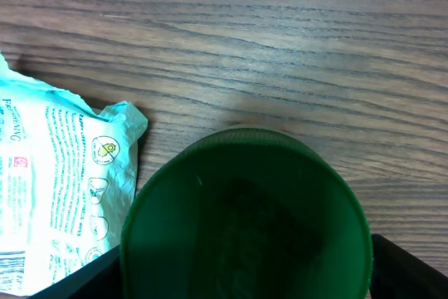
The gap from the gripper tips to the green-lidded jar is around 0.03 meters.
